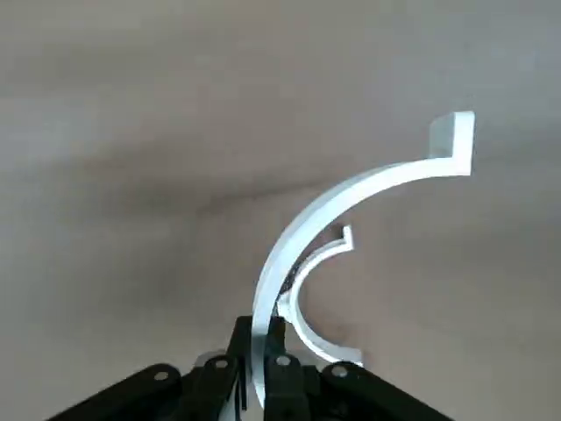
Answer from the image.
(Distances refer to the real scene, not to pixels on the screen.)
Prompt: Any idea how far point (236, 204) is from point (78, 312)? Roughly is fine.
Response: 200 millimetres

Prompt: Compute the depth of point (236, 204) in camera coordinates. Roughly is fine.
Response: 301 millimetres

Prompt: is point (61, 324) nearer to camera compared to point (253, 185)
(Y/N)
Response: N

